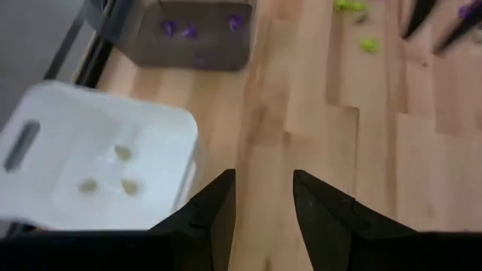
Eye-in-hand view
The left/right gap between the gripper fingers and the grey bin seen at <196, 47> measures 7 centimetres left.
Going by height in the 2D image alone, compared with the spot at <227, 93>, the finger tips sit lower.
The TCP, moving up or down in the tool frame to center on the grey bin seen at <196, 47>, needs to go 6 centimetres up.
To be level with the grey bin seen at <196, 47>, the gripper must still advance 22 centimetres.
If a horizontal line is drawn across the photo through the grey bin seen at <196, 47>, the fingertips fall below it.
